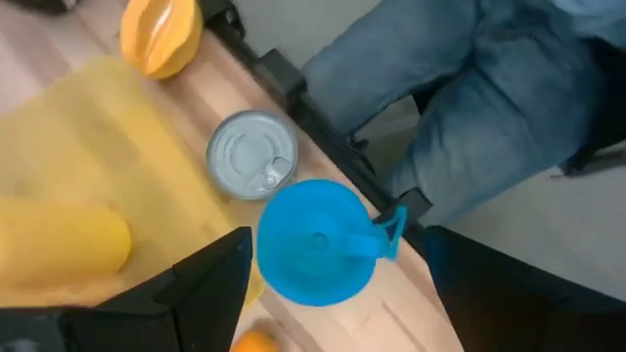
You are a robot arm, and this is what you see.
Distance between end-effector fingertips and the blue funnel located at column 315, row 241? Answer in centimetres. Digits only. 1.9
